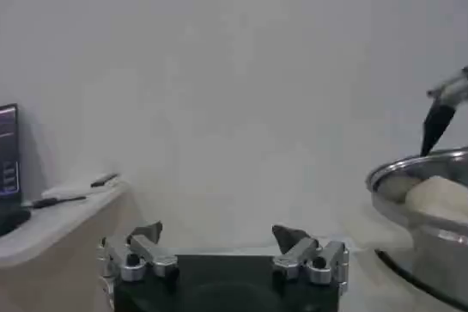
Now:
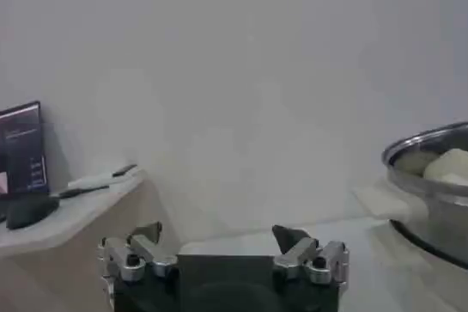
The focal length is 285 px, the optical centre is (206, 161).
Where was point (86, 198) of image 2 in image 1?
[60, 209]
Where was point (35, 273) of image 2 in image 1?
[1, 286]
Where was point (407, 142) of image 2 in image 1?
[391, 167]
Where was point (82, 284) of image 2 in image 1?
[53, 299]
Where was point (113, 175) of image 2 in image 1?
[92, 186]
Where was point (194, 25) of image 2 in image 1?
[183, 36]
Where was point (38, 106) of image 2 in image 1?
[15, 108]
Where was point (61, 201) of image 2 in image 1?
[33, 211]
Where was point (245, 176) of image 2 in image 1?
[228, 191]
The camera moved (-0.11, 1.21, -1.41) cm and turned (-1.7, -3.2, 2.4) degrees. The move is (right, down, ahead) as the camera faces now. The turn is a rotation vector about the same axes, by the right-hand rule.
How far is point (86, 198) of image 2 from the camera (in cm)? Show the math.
Match in image 1: (60, 209)
Lens distortion: small
With the camera's turn undone = (60, 209) rotated by (1.7, 3.2, -2.4) degrees = (82, 205)
Parallax in y = 205 - 198 = 7 px, too small to triangulate
Depth by eye: about 60.3 cm
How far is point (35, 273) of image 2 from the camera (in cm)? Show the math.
Match in image 1: (1, 286)
Lens distortion: small
With the camera's turn undone = (1, 286) rotated by (1.7, 3.2, -2.4) degrees = (31, 279)
Parallax in y = 279 - 273 = 6 px, too small to triangulate
Depth by eye: about 87.0 cm
